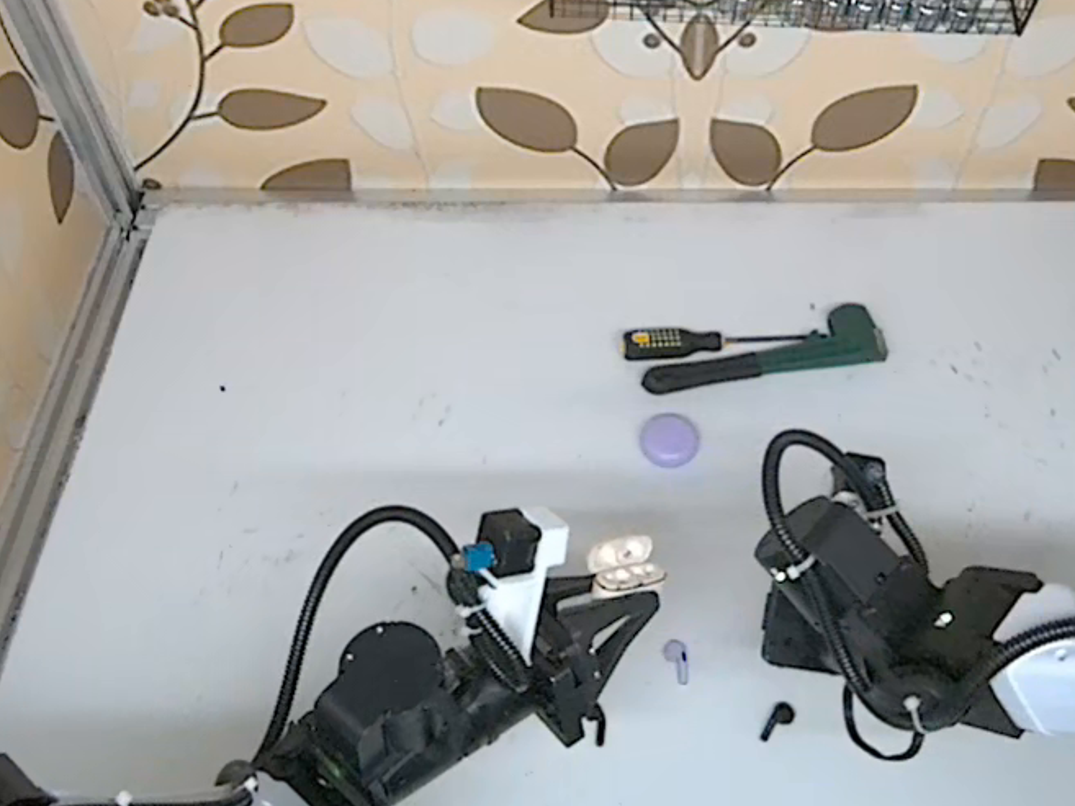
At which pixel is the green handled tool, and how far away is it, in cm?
(691, 358), 109.1 cm
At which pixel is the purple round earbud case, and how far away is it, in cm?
(670, 438), 104.0 cm
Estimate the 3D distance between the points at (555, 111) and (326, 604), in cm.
58.6
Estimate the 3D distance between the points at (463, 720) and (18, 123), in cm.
72.4
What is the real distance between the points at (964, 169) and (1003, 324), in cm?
19.7
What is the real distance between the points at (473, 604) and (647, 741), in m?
0.261
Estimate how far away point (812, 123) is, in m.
1.196
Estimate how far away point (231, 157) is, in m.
1.230
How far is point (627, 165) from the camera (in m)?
1.241
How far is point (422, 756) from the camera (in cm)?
68.0
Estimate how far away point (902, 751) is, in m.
0.725
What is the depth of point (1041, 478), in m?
1.029
